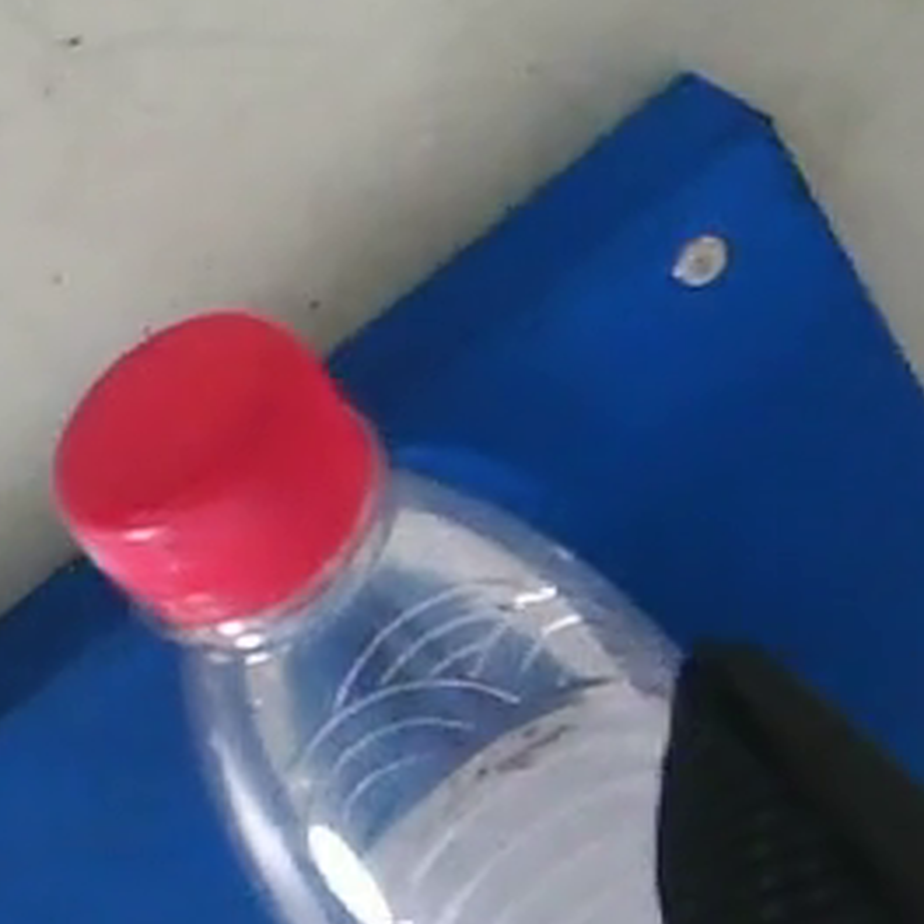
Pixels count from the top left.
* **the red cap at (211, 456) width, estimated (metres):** 0.032
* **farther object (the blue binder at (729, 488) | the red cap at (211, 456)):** blue binder
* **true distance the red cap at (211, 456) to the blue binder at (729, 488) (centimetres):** 11.1
